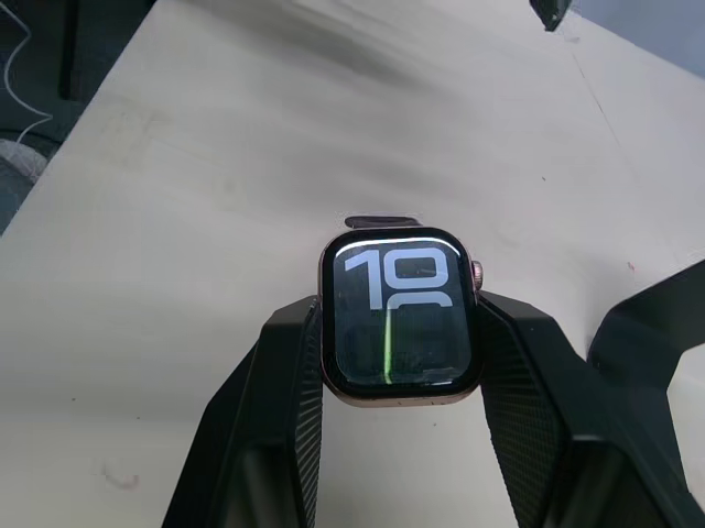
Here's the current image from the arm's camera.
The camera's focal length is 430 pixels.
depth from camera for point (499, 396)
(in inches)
About 3.2 in.

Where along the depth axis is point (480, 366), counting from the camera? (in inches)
Its depth is about 3.5 in.

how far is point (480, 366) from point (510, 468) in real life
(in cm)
Looks like 1.9 cm.

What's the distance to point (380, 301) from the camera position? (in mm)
Somewhere near 92 mm.

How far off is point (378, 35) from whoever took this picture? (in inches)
I'd say 12.8 in.

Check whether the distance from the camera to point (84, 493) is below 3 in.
no

